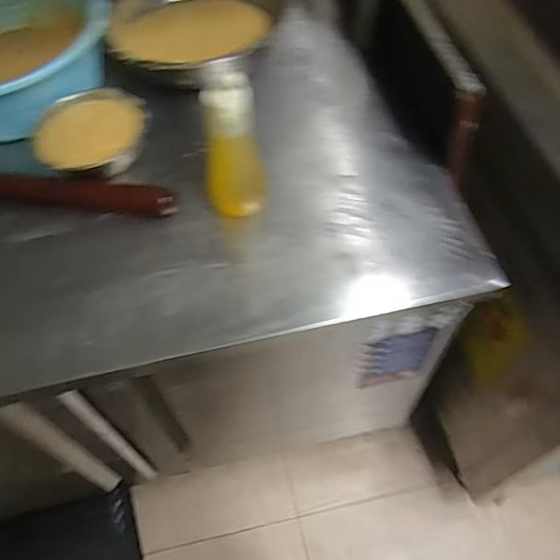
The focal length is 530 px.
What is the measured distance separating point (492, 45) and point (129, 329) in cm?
75.8

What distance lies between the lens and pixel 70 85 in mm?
850

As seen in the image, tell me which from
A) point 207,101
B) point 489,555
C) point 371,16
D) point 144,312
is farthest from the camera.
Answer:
point 489,555

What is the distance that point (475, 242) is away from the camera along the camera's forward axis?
743mm

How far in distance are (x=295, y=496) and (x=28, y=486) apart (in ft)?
2.31

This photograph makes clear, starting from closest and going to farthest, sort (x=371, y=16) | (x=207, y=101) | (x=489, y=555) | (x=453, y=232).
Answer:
(x=207, y=101), (x=453, y=232), (x=371, y=16), (x=489, y=555)

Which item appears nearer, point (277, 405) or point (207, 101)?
point (207, 101)

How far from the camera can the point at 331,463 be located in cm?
140.1

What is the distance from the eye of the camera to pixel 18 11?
37.46 inches

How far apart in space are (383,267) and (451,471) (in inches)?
32.08

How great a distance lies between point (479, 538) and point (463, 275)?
89.8 cm

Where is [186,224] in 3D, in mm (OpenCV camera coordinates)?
(-136, -81, 761)

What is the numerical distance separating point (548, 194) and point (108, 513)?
1.25 metres

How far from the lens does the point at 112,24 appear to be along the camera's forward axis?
2.921 feet

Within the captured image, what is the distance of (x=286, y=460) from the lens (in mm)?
1402

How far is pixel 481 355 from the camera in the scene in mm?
1030

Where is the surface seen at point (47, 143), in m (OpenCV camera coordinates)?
(-0.331, -0.195, 0.739)

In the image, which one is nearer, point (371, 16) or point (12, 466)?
point (371, 16)

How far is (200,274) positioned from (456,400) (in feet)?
2.49

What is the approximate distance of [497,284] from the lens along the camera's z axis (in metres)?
0.68

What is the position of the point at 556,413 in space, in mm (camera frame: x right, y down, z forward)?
(424, 205, 830)

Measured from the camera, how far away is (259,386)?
1427 millimetres

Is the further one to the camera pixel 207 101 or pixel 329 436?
pixel 329 436
